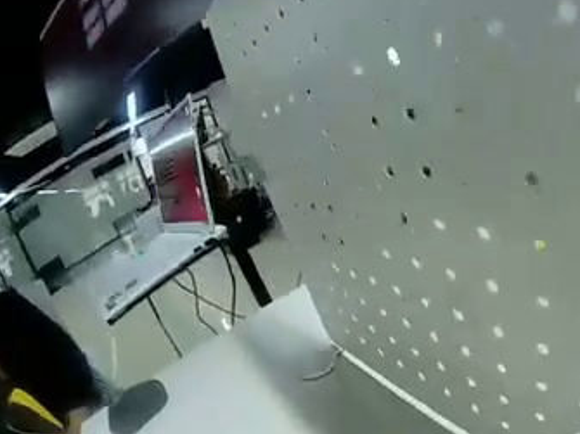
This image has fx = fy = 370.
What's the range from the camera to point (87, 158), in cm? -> I'd estimate 576.2 cm.
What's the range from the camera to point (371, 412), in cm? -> I'd estimate 28.4 cm.
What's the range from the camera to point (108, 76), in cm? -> I'd estimate 61.6 cm.
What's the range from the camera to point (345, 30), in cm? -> I'd estimate 15.7 cm.
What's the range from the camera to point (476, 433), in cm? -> I'd estimate 19.9 cm.
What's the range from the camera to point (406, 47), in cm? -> I'd estimate 13.1 cm.
